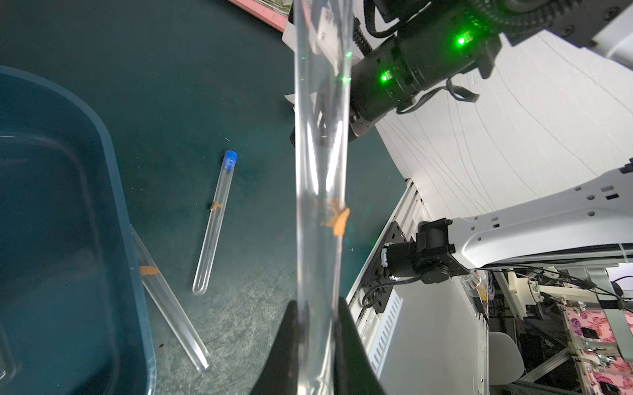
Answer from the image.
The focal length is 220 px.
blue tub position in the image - (118, 205)
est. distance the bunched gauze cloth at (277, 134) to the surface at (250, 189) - not visible
